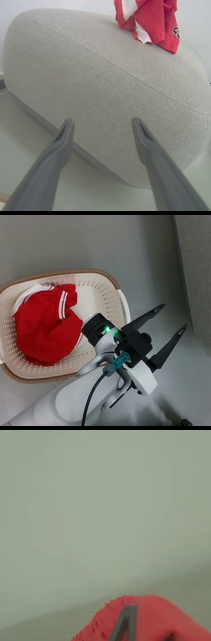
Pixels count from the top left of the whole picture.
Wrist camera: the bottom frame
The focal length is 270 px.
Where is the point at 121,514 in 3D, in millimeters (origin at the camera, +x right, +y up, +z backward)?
(25, 32, -426)

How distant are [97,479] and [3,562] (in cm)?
17.1

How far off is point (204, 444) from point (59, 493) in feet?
0.779

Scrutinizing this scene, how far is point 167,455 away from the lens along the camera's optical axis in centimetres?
42.0

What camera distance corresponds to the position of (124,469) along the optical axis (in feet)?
1.318

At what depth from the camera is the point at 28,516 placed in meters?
0.375

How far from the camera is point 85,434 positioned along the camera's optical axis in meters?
0.364

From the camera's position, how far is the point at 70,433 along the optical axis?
358 millimetres

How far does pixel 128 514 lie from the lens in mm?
431

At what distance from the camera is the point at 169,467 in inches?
16.87

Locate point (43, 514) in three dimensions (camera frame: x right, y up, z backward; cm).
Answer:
(-8.0, 2.6, -38.1)

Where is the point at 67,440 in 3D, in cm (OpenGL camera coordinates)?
(-4.4, 11.2, -35.9)

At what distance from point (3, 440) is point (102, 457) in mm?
118

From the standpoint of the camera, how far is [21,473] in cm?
35.3

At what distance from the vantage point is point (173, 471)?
17.03 inches
